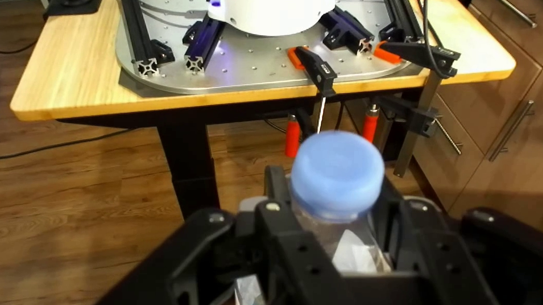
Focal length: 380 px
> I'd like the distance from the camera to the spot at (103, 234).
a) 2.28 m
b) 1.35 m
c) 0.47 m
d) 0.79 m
b
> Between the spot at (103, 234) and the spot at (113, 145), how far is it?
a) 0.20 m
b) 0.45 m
b
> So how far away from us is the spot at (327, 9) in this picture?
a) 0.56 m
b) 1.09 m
a
